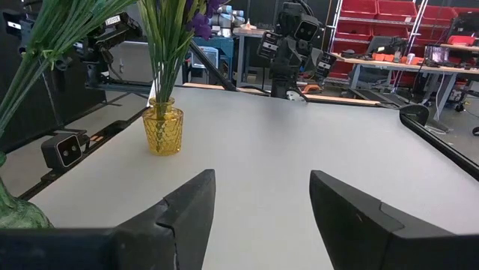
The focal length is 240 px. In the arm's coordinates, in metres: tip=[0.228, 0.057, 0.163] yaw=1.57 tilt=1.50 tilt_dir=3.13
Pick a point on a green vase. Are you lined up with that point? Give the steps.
Green vase: at (22, 216)
Where the gripper would land if lowered straight down: below the picture
Gap right in the picture ~ -0.190 m
Gap up in the picture ~ 0.063 m
Picture right, in the arm's axes = (cos(yaw), sin(yaw)) = (cos(1.57), sin(1.57)) = (0.001, 1.000)
Picture up, in the arm's axes = (-sin(yaw), cos(yaw)) = (-1.000, 0.001)
Move = gap right * picture right + gap up * picture up = -0.190 * (0.001, 1.000) + 0.063 * (-1.000, 0.001) = (-0.063, -0.190) m
New position = tip + move = (0.228, 0.057) + (-0.063, -0.190) = (0.165, -0.133) m
Distance to move = sqrt((-0.063)**2 + (-0.190)**2) = 0.200 m
Lined up (within 0.02 m)? 0.200 >= 0.02, so no
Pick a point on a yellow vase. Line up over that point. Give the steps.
Yellow vase: at (162, 116)
Where the gripper would land if lowered straight down: below the picture
Gap right in the picture ~ -0.148 m
Gap up in the picture ~ 0.318 m
Picture right, in the arm's axes = (cos(yaw), sin(yaw)) = (cos(1.57), sin(1.57)) = (0.001, 1.000)
Picture up, in the arm's axes = (-sin(yaw), cos(yaw)) = (-1.000, 0.001)
Move = gap right * picture right + gap up * picture up = -0.148 * (0.001, 1.000) + 0.318 * (-1.000, 0.001) = (-0.318, -0.148) m
New position = tip + move = (0.228, 0.057) + (-0.318, -0.148) = (-0.090, -0.091) m
Distance to move = sqrt((-0.318)**2 + (-0.148)**2) = 0.351 m
Already lined up (within 0.02 m)? 0.351 >= 0.02, so no
